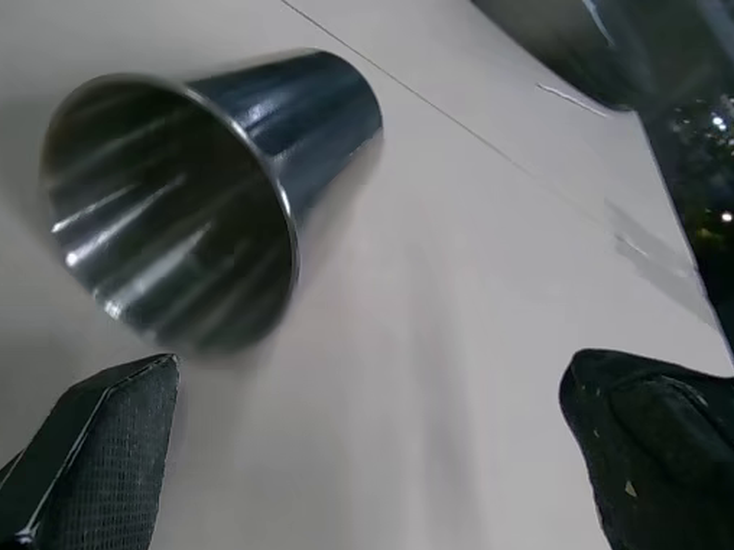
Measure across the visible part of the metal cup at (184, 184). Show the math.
Actual size ~ 6.4 cm
Edge pixels: (114, 316), (246, 68)
Apparent size = sqrt((246 - 114)**2 + (316 - 68)**2) = 281 px
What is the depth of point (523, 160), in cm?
32.2
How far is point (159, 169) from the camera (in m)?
0.15
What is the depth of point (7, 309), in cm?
11.8
